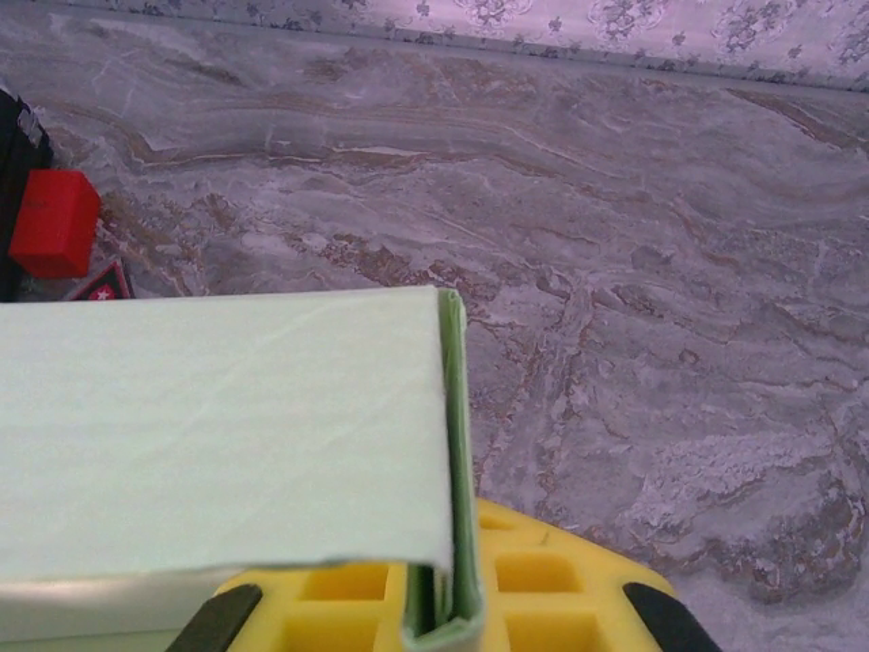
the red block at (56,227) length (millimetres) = 68
